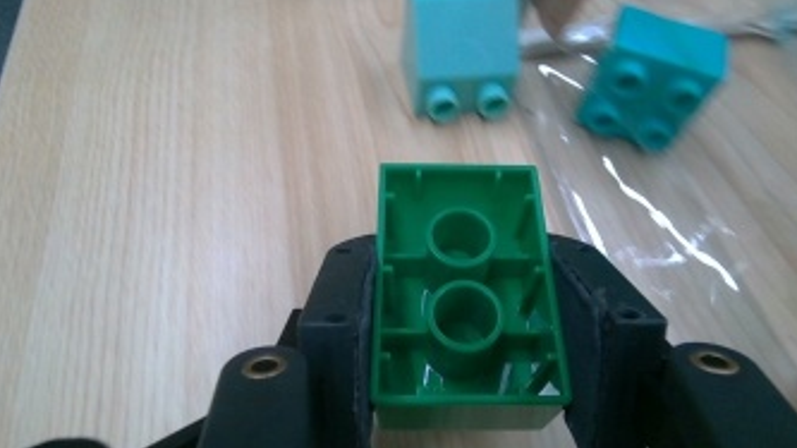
less depth (the green brick near 470,365 vs the blue brick near 661,73) - The green brick.
the blue brick near 661,73 width (real) - 3.0 cm.
